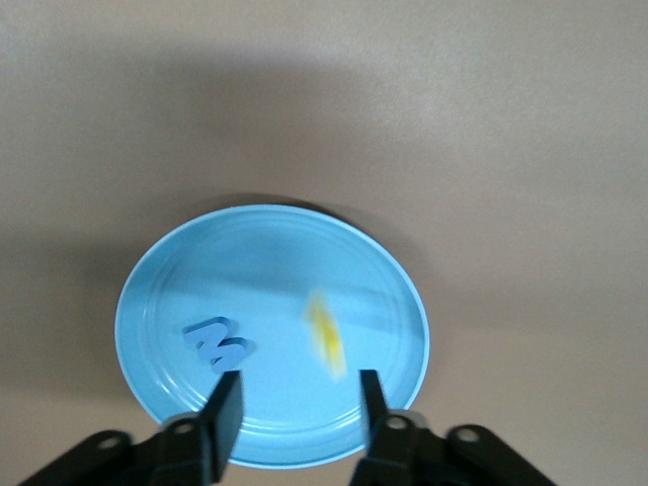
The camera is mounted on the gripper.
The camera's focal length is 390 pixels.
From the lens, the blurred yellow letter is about 265mm away.
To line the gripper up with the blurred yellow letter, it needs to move 12mm right.
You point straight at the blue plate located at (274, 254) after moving 20mm left and 44mm up.
